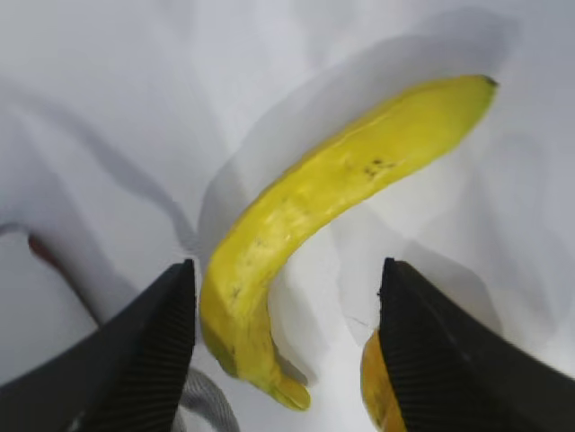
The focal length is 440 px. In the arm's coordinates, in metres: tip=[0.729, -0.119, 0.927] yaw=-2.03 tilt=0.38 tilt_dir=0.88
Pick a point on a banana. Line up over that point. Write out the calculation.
Banana: pixel (333, 190)
Spot straight below the gripper: (345, 203)
Error right in the picture ≈ -0.005 m
Error up in the picture ≈ 0.005 m
Picture right, in the arm's axes = (cos(yaw), sin(yaw)) = (cos(-2.03), sin(-2.03)) = (-0.443, -0.896)
Picture up, in the arm's axes = (-sin(yaw), cos(yaw)) = (0.896, -0.443)
Move = error right × picture right + error up × picture up = -0.005 × (-0.443, -0.896) + 0.005 × (0.896, -0.443) = (0.007, 0.002) m
New position = tip + move = (0.729, -0.119) + (0.007, 0.002) = (0.736, -0.117) m
Distance to move = √(0.007² + 0.002²) = 0.007 m
Lined up before the move (within 0.02 m)? 0.007 < 0.02, so yes
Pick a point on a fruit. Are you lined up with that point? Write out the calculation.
Fruit: pixel (374, 386)
Spot straight below the gripper: (345, 203)
Error right in the picture ≈ 0.020 m
Error up in the picture ≈ -0.075 m
Picture right, in the arm's axes = (cos(yaw), sin(yaw)) = (cos(-2.03), sin(-2.03)) = (-0.443, -0.896)
Picture up, in the arm's axes = (-sin(yaw), cos(yaw)) = (0.896, -0.443)
Move = error right × picture right + error up × picture up = 0.020 × (-0.443, -0.896) + (-0.075) × (0.896, -0.443) = (-0.076, 0.015) m
New position = tip + move = (0.729, -0.119) + (-0.076, 0.015) = (0.653, -0.104) m
Distance to move = √((-0.076)² + 0.015²) = 0.077 m
Lined up (within 0.02 m)? 0.077 ≥ 0.02, so no
